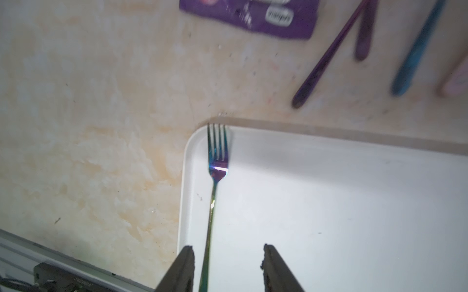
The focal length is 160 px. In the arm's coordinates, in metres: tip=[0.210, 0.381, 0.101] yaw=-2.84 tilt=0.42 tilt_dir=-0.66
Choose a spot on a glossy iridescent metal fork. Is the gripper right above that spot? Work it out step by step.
Glossy iridescent metal fork: at (217, 157)
Going straight down, the gripper lands at: (251, 191)
Error right in the image ≈ -0.035 m
Error up in the image ≈ 0.034 m
Image right, in the arm's axes = (cos(yaw), sin(yaw)) = (cos(-2.84), sin(-2.84)) = (-0.955, -0.297)
Image up, in the arm's axes = (-sin(yaw), cos(yaw)) = (0.297, -0.955)
Move = error right · image right + error up · image up = -0.035 · (-0.955, -0.297) + 0.034 · (0.297, -0.955) = (0.044, -0.022) m
New position = tip + move = (0.210, 0.381) + (0.044, -0.022) = (0.254, 0.359) m
Length of the move = √(0.044² + (-0.022)²) = 0.049 m
Lined up (within 0.02 m)? 0.049 ≥ 0.02, so no
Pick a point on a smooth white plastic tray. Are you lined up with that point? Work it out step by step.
Smooth white plastic tray: at (329, 202)
Going straight down, the gripper lands at: (251, 191)
Error right in the image ≈ 0.075 m
Error up in the image ≈ -0.004 m
Image right, in the arm's axes = (cos(yaw), sin(yaw)) = (cos(-2.84), sin(-2.84)) = (-0.955, -0.297)
Image up, in the arm's axes = (-sin(yaw), cos(yaw)) = (0.297, -0.955)
Move = error right · image right + error up · image up = 0.075 · (-0.955, -0.297) + (-0.004) · (0.297, -0.955) = (-0.073, -0.018) m
New position = tip + move = (0.210, 0.381) + (-0.073, -0.018) = (0.137, 0.363) m
Length of the move = √((-0.073)² + (-0.018)²) = 0.075 m
Lined up (within 0.02 m)? 0.075 ≥ 0.02, so no
